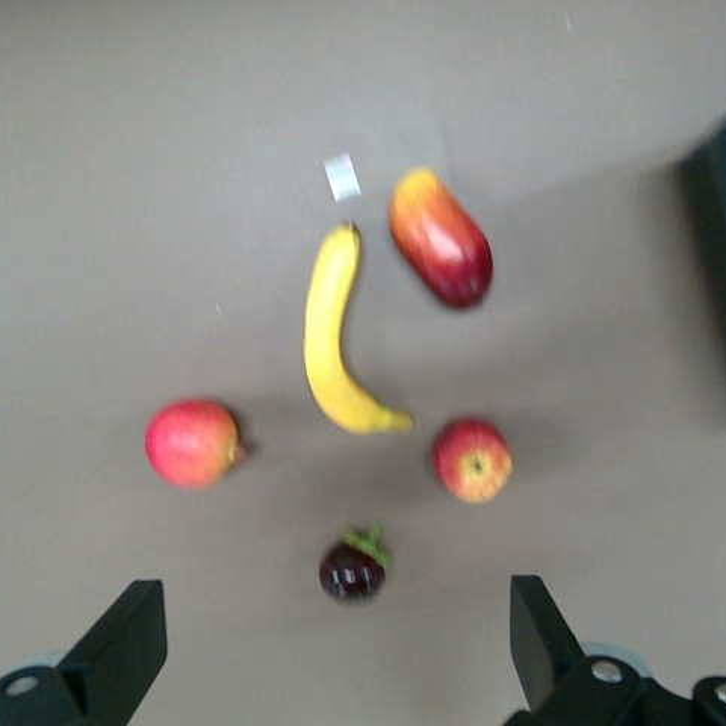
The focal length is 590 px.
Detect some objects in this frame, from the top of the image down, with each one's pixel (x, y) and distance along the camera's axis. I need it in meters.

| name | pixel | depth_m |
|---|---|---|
| white paper piece | [341, 176] | 0.512 |
| red apple | [440, 241] | 0.471 |
| yellow banana | [350, 406] | 0.520 |
| red apple | [189, 443] | 0.489 |
| red apple | [471, 457] | 0.494 |

